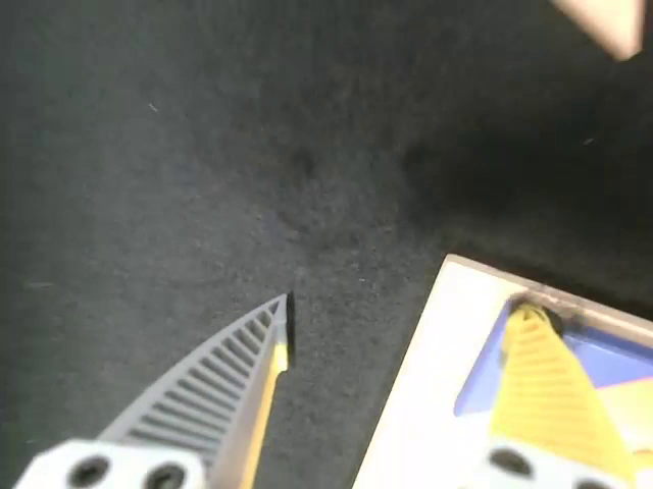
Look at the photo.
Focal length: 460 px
**How far from the camera would you say pixel 483,122 is (m)? A rough figure will do.**
approximately 0.13 m

**In this picture, how far from the camera is pixel 318,334 (m)? A rough figure will do.**
approximately 0.16 m

**What's the distance from my viewpoint to pixel 152,250 (m)? A rough figure will do.**
approximately 0.17 m

**Tell me whether pixel 488,265 is closer to the camera than pixel 103,315. True or false?**
true

**Is pixel 272,354 farther from the camera than pixel 133,395, or is it the other way around?**
pixel 133,395

